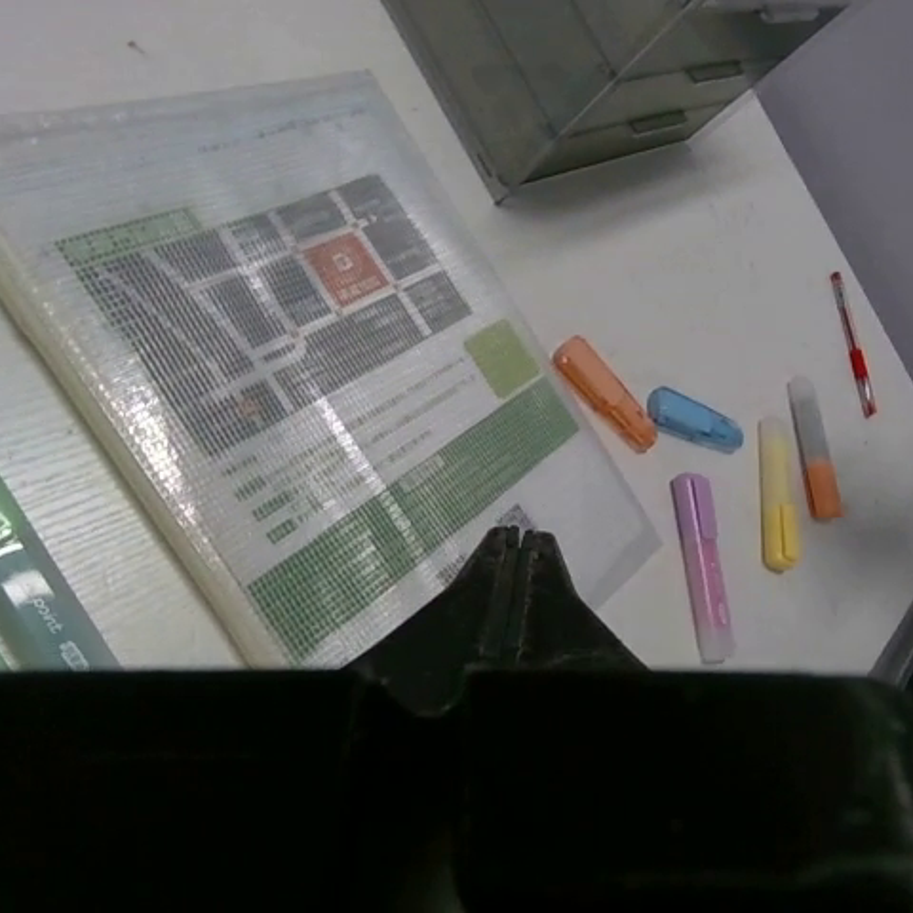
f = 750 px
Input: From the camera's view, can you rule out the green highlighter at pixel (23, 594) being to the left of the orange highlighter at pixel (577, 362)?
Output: no
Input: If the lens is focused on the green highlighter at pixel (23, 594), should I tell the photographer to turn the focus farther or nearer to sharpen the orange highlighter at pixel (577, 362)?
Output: farther
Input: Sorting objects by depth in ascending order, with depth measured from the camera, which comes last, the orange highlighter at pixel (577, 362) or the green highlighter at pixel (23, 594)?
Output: the orange highlighter
